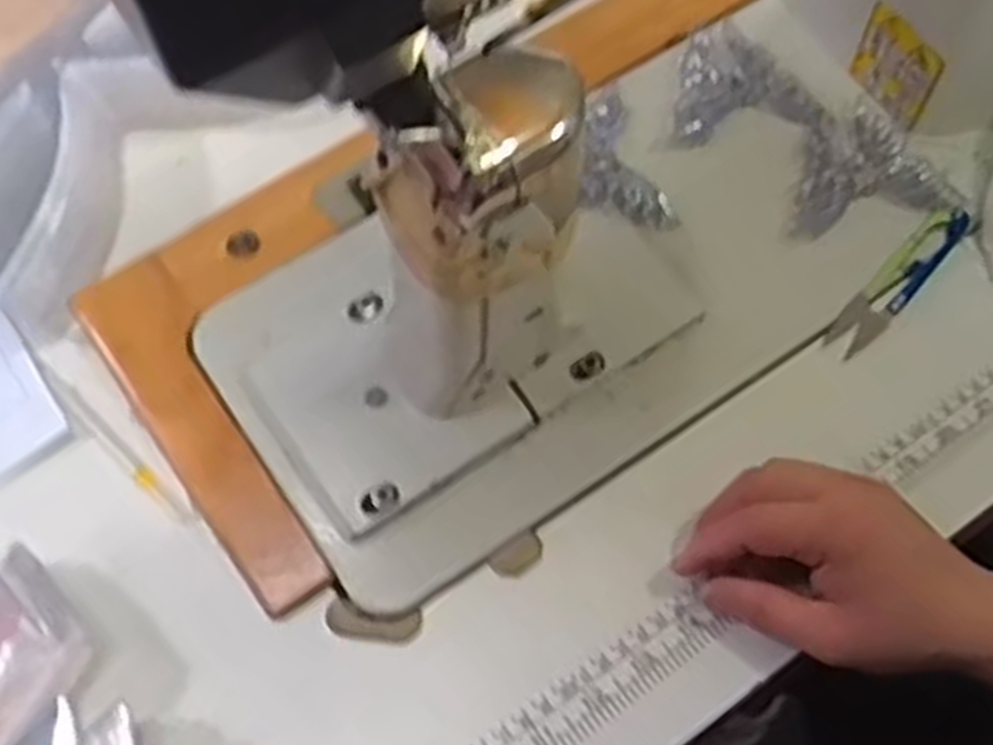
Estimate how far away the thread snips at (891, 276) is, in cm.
58.1
